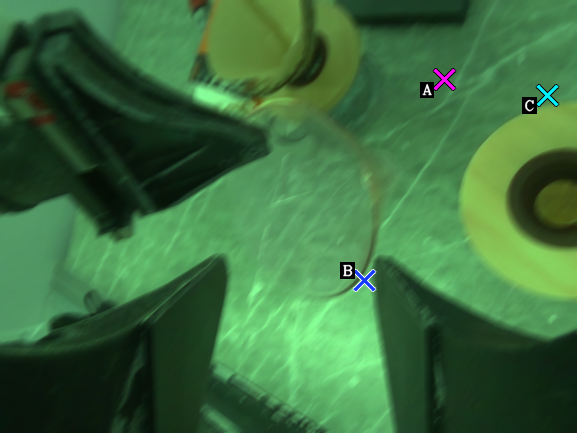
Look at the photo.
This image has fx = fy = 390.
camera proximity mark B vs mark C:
Mark C
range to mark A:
413 mm
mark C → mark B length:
265 mm
